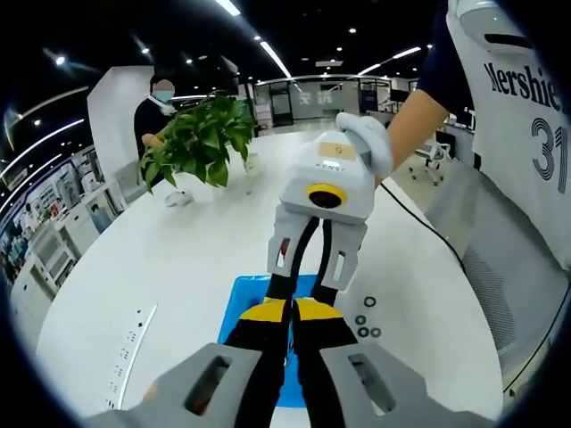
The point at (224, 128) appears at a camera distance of 45.8 cm.
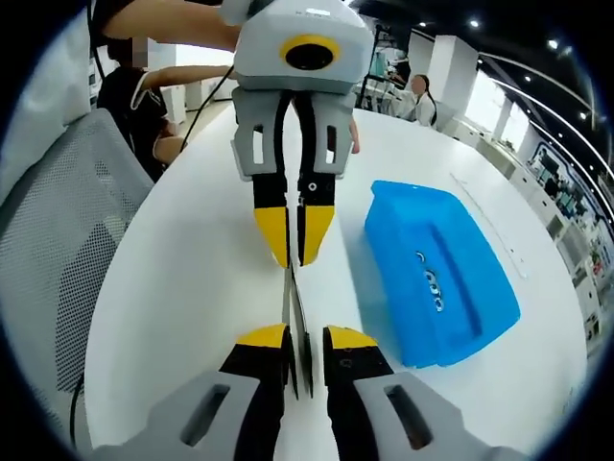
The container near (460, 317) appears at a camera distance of 14.5 cm.
